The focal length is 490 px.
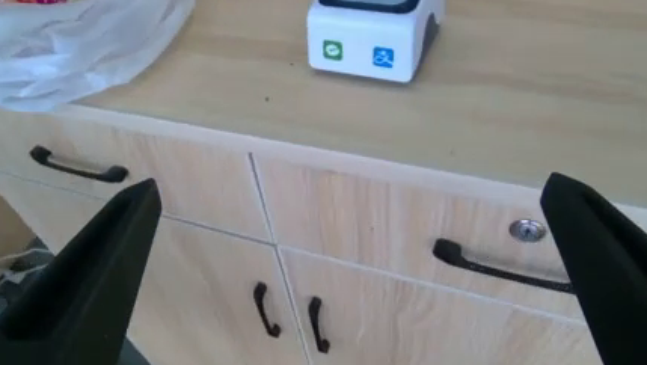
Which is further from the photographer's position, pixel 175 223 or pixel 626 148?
pixel 175 223

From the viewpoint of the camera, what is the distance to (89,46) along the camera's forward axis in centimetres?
45.2

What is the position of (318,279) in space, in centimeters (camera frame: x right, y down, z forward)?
(-0.5, 10.9, 54.6)

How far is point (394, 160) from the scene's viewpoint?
382mm

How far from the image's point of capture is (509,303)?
0.453m

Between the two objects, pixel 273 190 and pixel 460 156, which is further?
pixel 273 190

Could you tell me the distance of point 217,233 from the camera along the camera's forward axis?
55.2cm

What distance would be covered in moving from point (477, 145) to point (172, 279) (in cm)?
49.3

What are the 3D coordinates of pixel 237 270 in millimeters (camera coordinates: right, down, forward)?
(-106, 110, 604)

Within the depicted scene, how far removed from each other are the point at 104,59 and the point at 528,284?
0.424m

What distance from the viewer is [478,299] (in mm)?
463

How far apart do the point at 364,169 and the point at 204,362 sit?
2.360 feet

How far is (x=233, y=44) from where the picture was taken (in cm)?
52.3

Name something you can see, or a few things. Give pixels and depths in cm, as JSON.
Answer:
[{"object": "scanner", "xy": [377, 11], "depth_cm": 41.9}]

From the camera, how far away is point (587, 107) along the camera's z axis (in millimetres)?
403

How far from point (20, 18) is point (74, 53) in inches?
1.87

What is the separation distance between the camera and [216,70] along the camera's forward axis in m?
0.494

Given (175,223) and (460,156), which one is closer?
(460,156)
